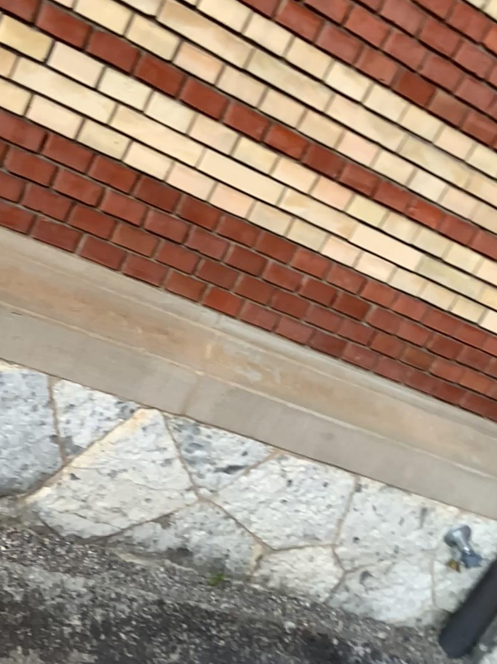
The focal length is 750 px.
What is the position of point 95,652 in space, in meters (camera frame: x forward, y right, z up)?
(2.04, -0.40, -0.84)

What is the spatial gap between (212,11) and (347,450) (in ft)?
4.54

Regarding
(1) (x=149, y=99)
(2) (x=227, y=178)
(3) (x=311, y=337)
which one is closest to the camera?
(1) (x=149, y=99)

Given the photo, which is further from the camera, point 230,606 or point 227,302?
point 230,606

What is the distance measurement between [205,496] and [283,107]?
1.22 metres

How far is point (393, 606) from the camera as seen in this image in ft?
9.18

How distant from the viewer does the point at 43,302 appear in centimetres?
199

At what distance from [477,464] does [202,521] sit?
960mm

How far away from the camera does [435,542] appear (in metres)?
2.68

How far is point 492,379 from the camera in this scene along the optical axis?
2534 mm

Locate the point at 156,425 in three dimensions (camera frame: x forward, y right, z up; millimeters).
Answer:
(2214, -268, -272)

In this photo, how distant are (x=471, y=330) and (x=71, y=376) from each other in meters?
1.26

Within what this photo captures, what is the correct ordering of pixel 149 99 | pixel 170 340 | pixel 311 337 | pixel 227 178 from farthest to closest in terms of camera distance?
pixel 311 337, pixel 170 340, pixel 227 178, pixel 149 99

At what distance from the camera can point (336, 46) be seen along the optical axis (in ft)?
6.21

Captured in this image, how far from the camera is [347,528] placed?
2.58 m

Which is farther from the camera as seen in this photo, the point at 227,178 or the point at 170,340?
the point at 170,340

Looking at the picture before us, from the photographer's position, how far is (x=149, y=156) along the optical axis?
6.36 feet

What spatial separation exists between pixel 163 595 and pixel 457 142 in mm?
1608

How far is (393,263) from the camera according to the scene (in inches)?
88.1

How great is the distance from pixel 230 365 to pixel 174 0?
102 cm

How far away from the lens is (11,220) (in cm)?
195

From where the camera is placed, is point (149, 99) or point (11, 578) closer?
point (149, 99)

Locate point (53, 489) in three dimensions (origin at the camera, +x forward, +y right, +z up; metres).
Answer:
(2.25, -0.57, -0.46)
